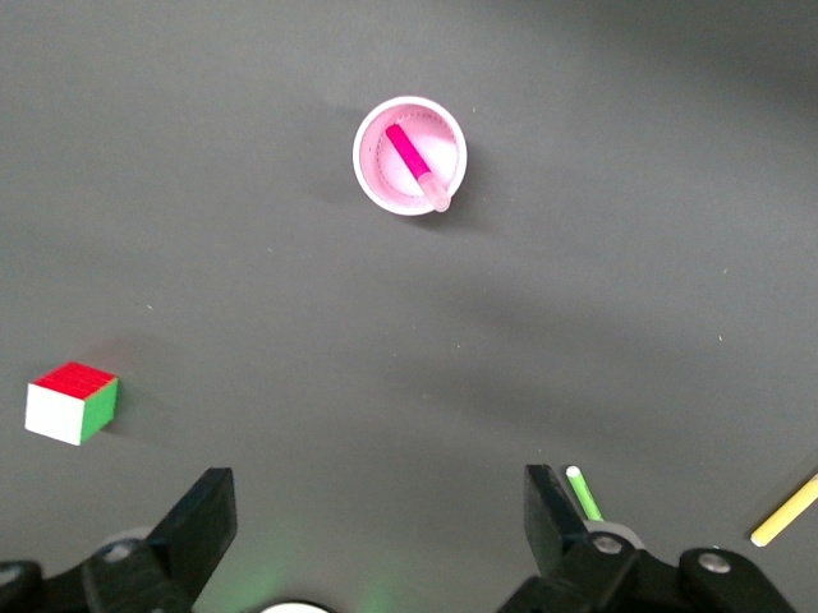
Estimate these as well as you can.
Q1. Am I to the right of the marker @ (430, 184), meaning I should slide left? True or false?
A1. false

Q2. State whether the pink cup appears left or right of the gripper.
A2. right

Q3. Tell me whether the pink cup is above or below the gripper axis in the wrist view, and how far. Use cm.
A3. 20.9 cm up

